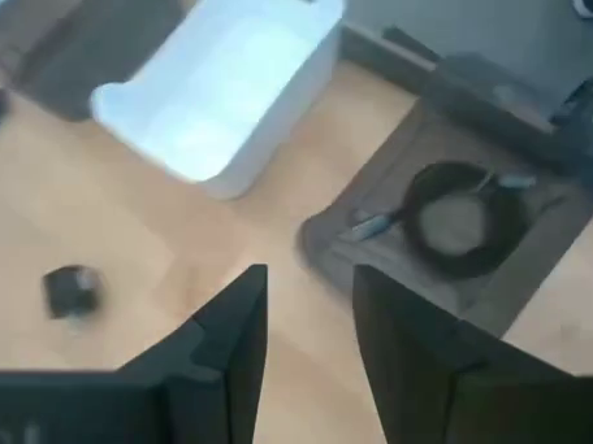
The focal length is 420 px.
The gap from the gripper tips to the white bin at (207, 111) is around 32.9 cm.
